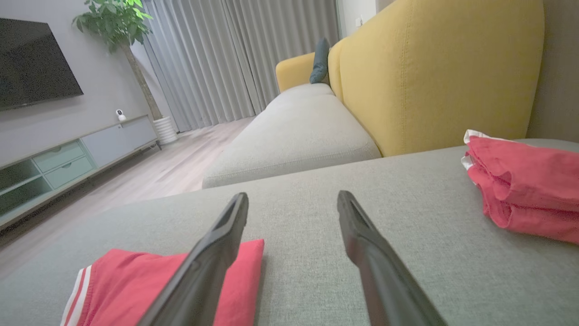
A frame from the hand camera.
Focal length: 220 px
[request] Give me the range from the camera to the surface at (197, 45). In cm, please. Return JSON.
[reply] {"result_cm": 344.0}
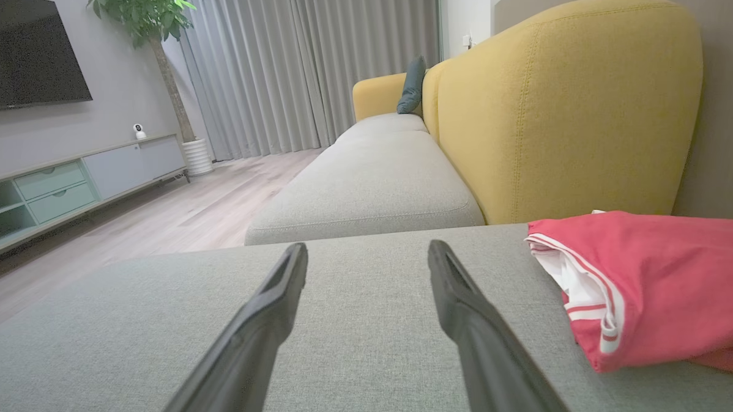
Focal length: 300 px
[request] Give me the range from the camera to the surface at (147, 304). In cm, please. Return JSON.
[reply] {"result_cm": 37.1}
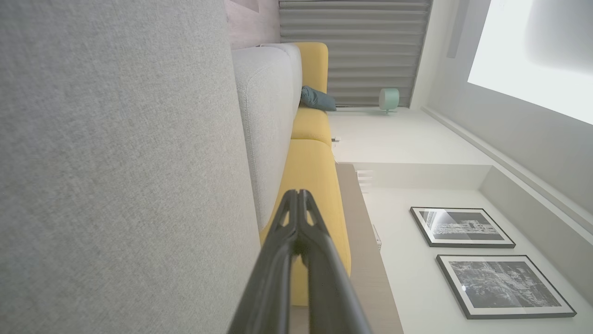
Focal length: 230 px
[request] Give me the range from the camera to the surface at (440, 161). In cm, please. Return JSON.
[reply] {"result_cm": 212.8}
